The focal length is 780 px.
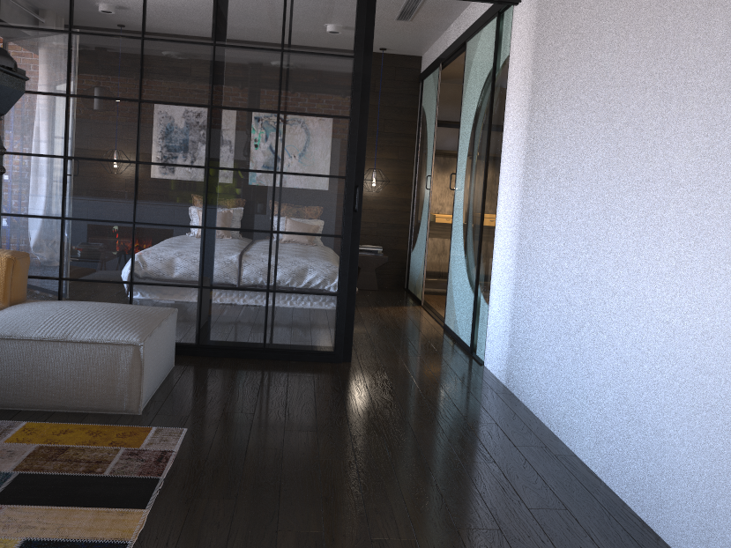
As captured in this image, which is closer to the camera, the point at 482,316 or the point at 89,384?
the point at 89,384

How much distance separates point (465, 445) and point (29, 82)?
3.35 m

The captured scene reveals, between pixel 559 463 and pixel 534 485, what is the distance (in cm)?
33

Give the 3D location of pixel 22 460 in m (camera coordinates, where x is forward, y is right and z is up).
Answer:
(2.98, -1.29, -0.70)

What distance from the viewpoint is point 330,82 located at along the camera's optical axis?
486cm

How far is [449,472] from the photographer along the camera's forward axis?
318cm

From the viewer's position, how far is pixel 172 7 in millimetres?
4730

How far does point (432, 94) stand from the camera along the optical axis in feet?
26.4

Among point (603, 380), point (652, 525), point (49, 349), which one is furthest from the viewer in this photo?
point (49, 349)

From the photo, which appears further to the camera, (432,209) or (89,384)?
(432,209)

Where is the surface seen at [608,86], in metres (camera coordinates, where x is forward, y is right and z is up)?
(3.37, 1.06, 0.81)

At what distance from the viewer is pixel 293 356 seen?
501 centimetres

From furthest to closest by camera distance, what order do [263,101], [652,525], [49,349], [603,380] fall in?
[263,101] → [49,349] → [603,380] → [652,525]

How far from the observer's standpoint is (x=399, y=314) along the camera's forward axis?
284 inches

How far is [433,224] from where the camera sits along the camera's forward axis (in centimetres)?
873

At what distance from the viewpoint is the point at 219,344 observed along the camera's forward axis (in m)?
4.98

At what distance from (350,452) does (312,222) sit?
1.95 m

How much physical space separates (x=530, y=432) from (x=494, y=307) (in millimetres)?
1402

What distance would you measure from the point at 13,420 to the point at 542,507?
2.28 meters

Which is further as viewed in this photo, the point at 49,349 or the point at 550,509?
the point at 49,349

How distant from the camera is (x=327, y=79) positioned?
4.85 m

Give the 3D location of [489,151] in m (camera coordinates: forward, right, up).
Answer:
(5.56, 0.89, 0.87)

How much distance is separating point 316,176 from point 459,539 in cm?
284
